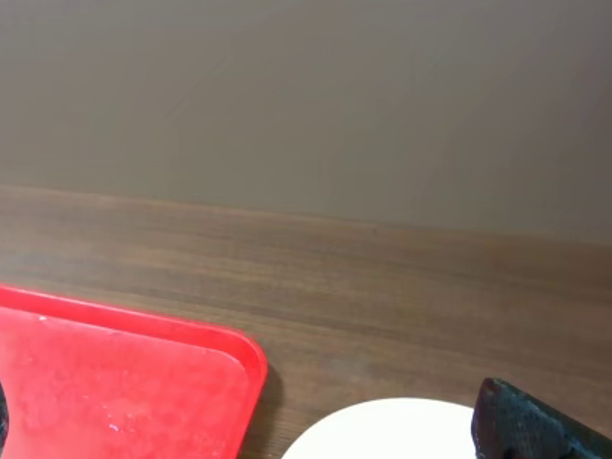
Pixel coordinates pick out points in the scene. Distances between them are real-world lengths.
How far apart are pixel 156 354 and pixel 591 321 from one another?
37.6 cm

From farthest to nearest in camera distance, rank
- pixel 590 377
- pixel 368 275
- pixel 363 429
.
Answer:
pixel 368 275, pixel 590 377, pixel 363 429

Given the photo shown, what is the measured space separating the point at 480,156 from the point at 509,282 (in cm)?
14.9

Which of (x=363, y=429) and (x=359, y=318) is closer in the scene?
(x=363, y=429)

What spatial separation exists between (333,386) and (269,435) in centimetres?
6.7

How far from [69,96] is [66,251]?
23.0 centimetres

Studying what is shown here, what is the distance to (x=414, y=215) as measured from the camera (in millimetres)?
619

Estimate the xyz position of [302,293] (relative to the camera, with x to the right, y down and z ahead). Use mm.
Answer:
(-5, 61, 472)

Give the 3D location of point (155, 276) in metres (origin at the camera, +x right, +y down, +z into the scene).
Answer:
(-0.154, 0.048, 0.482)

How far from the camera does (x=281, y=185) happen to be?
62.6 cm

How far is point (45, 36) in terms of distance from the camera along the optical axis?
1.905 ft

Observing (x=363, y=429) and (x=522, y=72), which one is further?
(x=522, y=72)

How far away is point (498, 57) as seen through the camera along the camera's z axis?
53.1 centimetres

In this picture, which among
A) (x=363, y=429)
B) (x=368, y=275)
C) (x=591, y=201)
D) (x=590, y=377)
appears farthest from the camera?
(x=591, y=201)

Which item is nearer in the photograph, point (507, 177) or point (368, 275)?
point (368, 275)

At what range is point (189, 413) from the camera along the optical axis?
1.064 ft

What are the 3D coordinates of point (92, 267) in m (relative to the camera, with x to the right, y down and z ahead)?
(-0.225, 0.041, 0.489)

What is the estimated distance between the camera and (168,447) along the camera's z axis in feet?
0.978

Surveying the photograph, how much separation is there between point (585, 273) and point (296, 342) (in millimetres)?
326

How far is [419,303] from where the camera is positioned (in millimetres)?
470

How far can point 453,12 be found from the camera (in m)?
0.517

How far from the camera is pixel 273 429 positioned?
32.3 cm

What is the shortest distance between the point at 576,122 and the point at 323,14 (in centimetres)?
29.1
